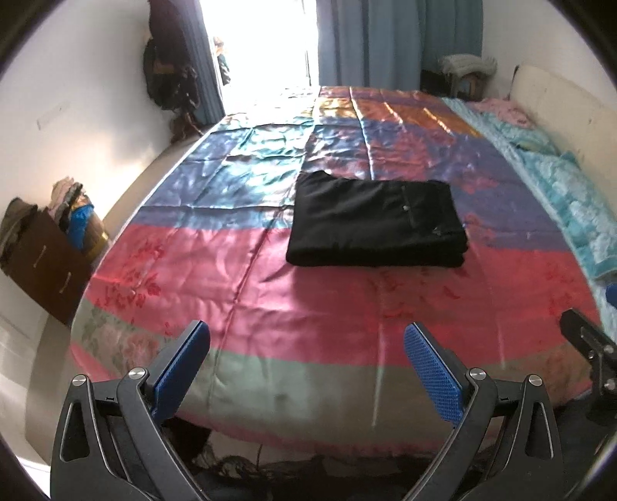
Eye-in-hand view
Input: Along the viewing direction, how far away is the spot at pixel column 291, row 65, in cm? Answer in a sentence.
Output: Along the camera's viewing axis, the spot at pixel column 291, row 65 is 216.3 cm out.
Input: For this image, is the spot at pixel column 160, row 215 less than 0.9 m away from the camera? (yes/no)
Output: yes
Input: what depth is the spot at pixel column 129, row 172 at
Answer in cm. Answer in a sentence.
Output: The estimated depth of the spot at pixel column 129, row 172 from the camera is 162.7 cm.
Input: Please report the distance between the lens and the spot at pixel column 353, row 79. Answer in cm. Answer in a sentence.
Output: Relative to the camera, the spot at pixel column 353, row 79 sits at a depth of 183.4 cm.
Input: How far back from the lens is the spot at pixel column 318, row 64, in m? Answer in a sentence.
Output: Looking through the camera, the spot at pixel column 318, row 64 is about 1.785 m away.
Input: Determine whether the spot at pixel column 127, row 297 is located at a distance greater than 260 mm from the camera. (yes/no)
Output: yes
